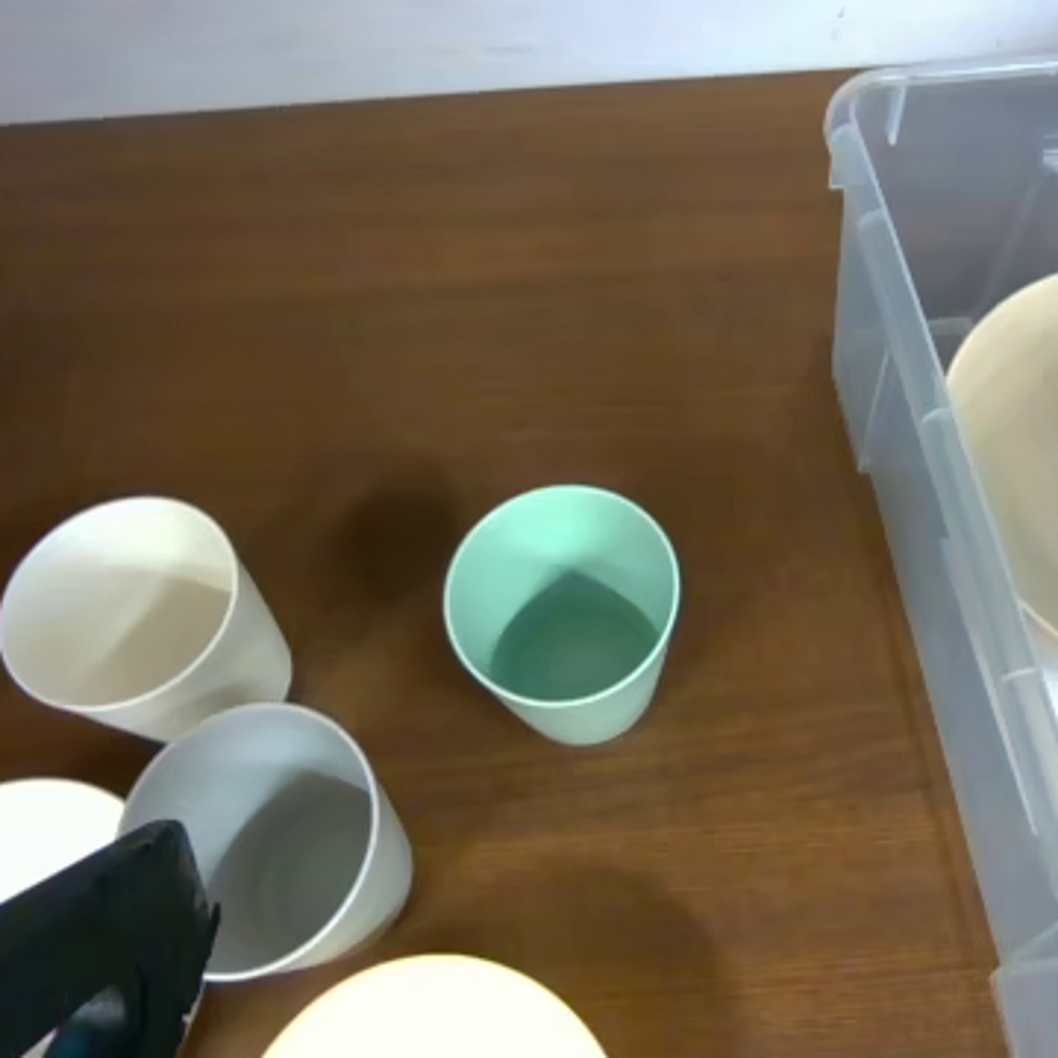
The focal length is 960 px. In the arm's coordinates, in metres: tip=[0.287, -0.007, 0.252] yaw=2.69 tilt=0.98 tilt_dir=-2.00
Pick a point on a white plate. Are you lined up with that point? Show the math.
White plate: at (30, 824)
Where the gripper would land if lowered vertically: (679, 1019)
Error right in the image ≈ -0.223 m
Error up in the image ≈ 0.055 m
Image right, in the arm's axes = (cos(yaw), sin(yaw)) = (cos(2.69), sin(2.69)) = (-0.900, 0.436)
Image up, in the arm's axes = (-sin(yaw), cos(yaw)) = (-0.436, -0.900)
Move = error right × image right + error up × image up = -0.223 × (-0.900, 0.436) + 0.055 × (-0.436, -0.900) = (0.177, -0.147) m
New position = tip + move = (0.287, -0.007) + (0.177, -0.147) = (0.464, -0.154) m
Distance to move = √(0.177² + (-0.147)²) = 0.230 m
Lined up (within 0.02 m)? 0.230 ≥ 0.02, so no
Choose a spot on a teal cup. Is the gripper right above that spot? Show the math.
Teal cup: at (565, 571)
Where the gripper would land if lowered vertically: (679, 1019)
Error right in the image ≈ -0.044 m
Error up in the image ≈ 0.153 m
Image right, in the arm's axes = (cos(yaw), sin(yaw)) = (cos(2.69), sin(2.69)) = (-0.900, 0.436)
Image up, in the arm's axes = (-sin(yaw), cos(yaw)) = (-0.436, -0.900)
Move = error right × image right + error up × image up = -0.044 × (-0.900, 0.436) + 0.153 × (-0.436, -0.900) = (-0.027, -0.157) m
New position = tip + move = (0.287, -0.007) + (-0.027, -0.157) = (0.260, -0.164) m
Distance to move = √((-0.027)² + (-0.157)²) = 0.159 m
Lined up (within 0.02 m)? 0.159 ≥ 0.02, so no
